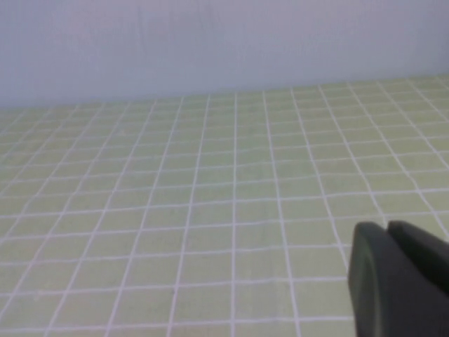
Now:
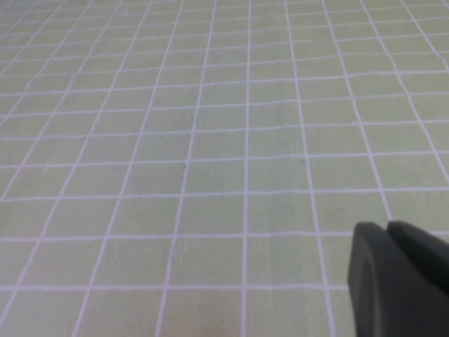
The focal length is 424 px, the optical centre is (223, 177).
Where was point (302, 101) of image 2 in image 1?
[285, 221]
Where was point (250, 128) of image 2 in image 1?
[236, 249]
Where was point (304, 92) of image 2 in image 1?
[287, 212]
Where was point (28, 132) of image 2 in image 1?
[23, 256]
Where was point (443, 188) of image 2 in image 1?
hidden
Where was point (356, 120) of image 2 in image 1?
[336, 242]
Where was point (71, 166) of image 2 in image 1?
[62, 293]
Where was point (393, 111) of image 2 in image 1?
hidden
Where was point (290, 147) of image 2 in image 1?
[275, 270]
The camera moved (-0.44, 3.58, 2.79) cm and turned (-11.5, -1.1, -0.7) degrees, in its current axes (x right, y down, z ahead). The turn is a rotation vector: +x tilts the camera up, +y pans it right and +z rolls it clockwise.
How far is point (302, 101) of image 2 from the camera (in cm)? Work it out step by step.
Same point in image 1: (285, 221)
Lens distortion: small
With the camera's turn undone = (285, 221) rotated by (11.5, 1.1, 0.7) degrees = (293, 136)
Shift in y = 136 − 101 = 35 px
Pixels from centre = 136 − 177 = -41 px
Depth = (focal length × move down − pixels from centre × move ahead) ÷ shift = (424 × 3.58 − (-41) × 2.79) ÷ 35 = (1517.92 − (-114.39)) ÷ 35 = 1632.31 ÷ 35 = 46.6 cm
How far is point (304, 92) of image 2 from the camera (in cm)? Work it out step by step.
Same point in image 1: (287, 212)
Lens distortion: small
With the camera's turn undone = (287, 212) rotated by (11.5, 1.1, 0.7) degrees = (296, 127)
Shift in y = 127 − 92 = 35 px
Pixels from centre = 127 − 177 = -50 px
Depth = (focal length × move down − pixels from centre × move ahead) ÷ shift = (424 × 3.58 − (-50) × 2.79) ÷ 35 = (1517.92 − (-139.5)) ÷ 35 = 1657.42 ÷ 35 = 47.4 cm
